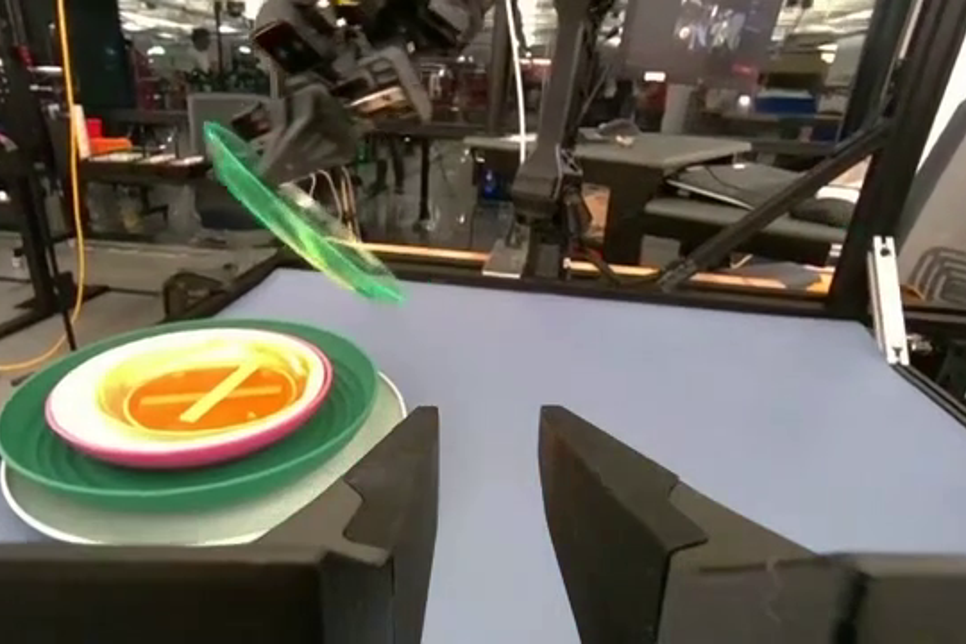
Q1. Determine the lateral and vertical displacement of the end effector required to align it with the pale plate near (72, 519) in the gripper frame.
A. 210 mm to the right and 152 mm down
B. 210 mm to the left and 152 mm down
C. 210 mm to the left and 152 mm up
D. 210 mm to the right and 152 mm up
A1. B

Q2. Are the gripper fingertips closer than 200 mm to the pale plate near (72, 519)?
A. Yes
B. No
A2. B

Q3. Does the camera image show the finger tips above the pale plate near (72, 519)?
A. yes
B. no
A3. A

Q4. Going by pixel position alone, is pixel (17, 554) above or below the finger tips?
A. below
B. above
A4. A

